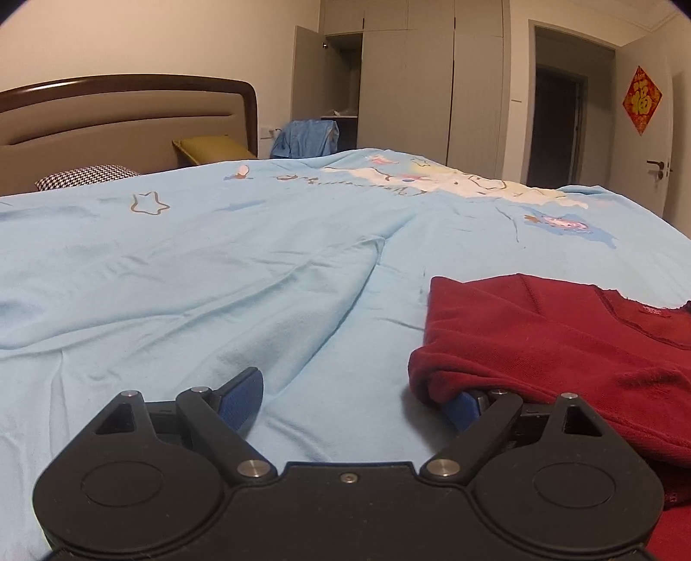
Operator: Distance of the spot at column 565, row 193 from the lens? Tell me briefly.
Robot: 1100 mm or so.
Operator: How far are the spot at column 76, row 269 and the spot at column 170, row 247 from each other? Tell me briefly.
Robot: roughly 113 mm
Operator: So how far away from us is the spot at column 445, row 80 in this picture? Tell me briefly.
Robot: About 2115 mm from the camera.
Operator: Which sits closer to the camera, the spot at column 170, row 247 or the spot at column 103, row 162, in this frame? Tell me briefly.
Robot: Should be the spot at column 170, row 247.
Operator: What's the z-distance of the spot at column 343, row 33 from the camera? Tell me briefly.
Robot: Roughly 2219 mm.
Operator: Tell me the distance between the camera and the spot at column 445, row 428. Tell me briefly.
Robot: About 135 mm from the camera.
